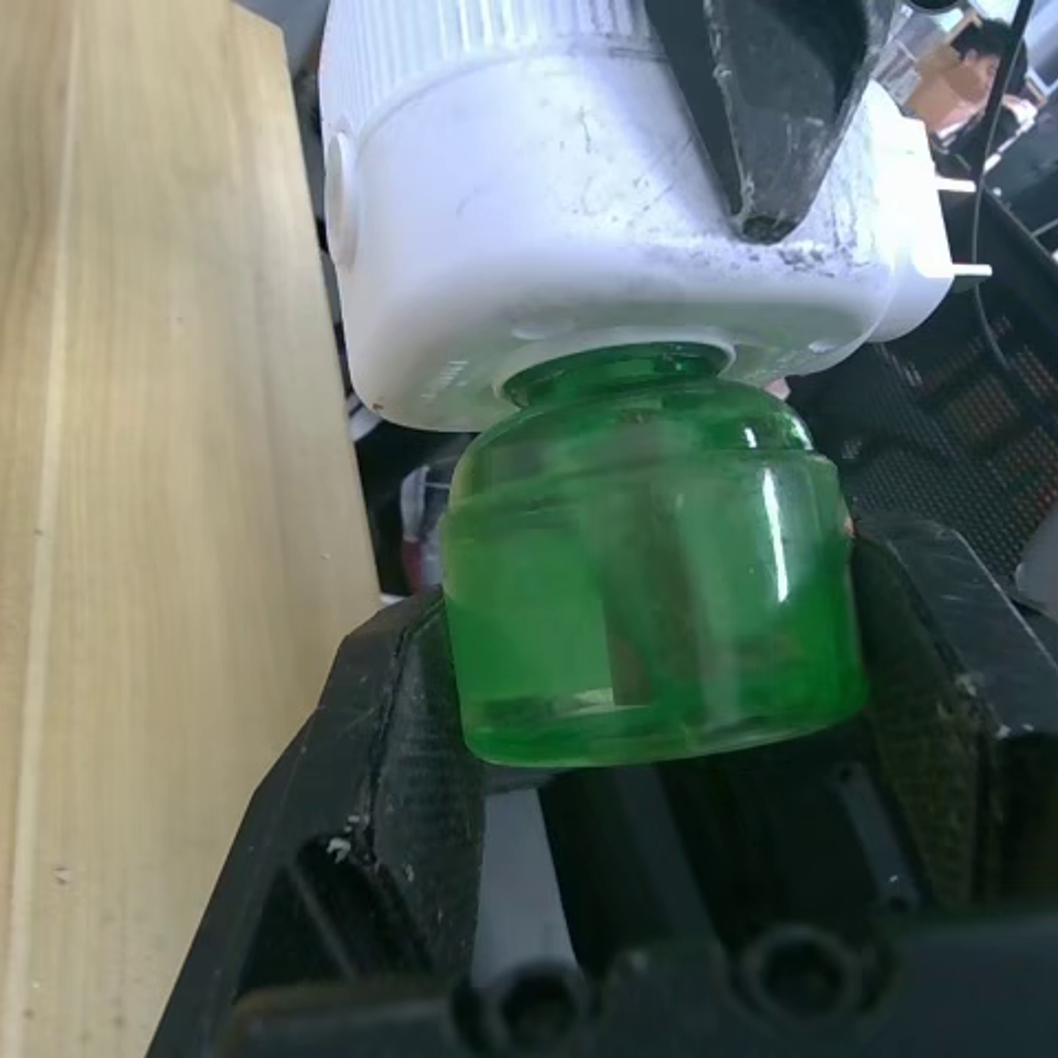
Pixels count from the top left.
how wide would u say the translucent green liquid bottle is
a. 2.2 cm
b. 4.0 cm
b.

The translucent green liquid bottle — depth?
a. 4.1 cm
b. 2.2 cm
c. 7.7 cm
c.

